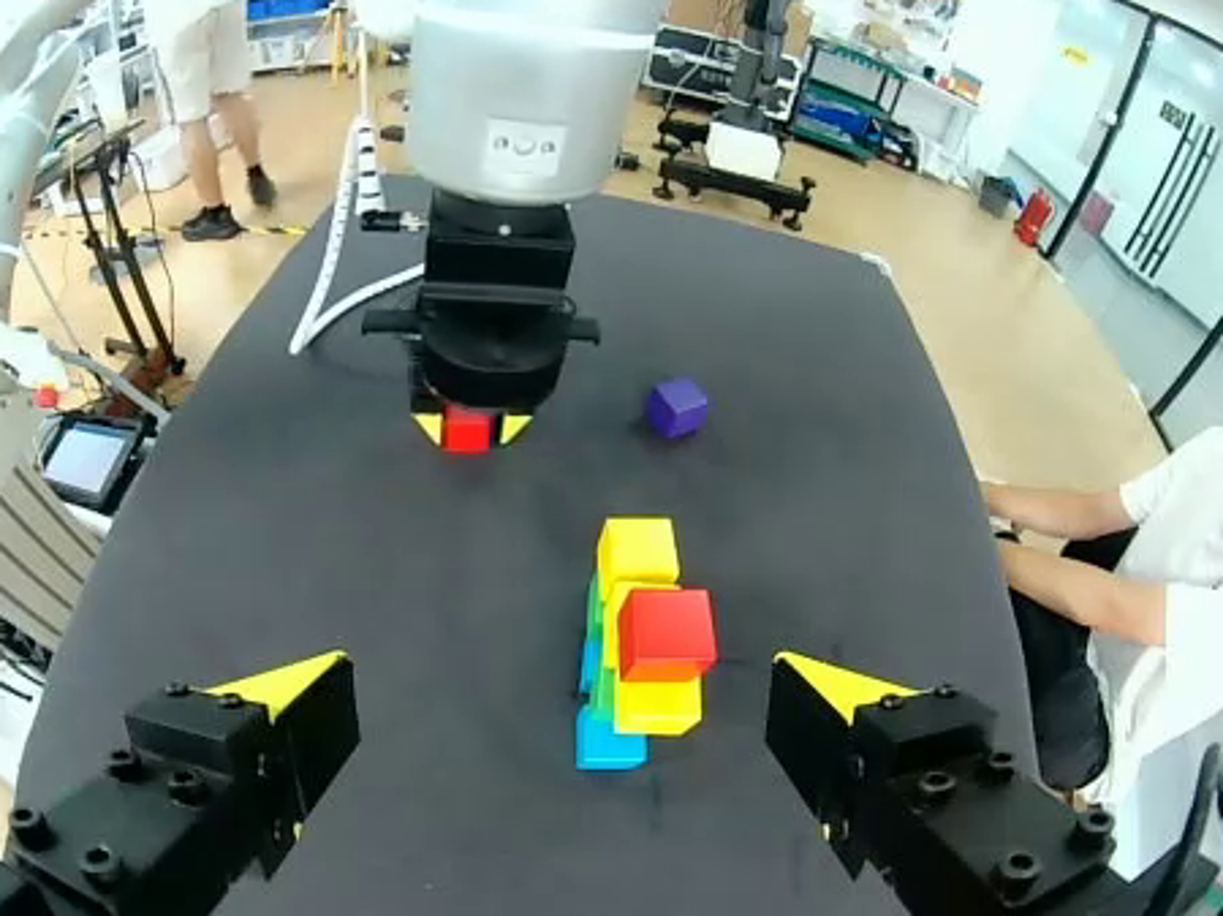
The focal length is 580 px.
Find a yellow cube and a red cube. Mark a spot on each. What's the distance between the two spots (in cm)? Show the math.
Yellow cube: pixel (634, 550), depth ≈ 25.5 cm
Red cube: pixel (664, 623), depth ≈ 20.3 cm
Gap across the image ≈ 2.1 cm
Depth gap = 25.5 - 20.3 = 5.2 cm
Distance = √(gap across the image² + depth gap²) = √(2.1² + 5.2²) = 5.6 cm
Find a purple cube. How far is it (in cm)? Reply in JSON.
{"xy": [678, 406], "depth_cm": 39.6}
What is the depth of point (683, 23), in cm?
249.8
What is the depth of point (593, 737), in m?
0.261
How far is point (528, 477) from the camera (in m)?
0.377
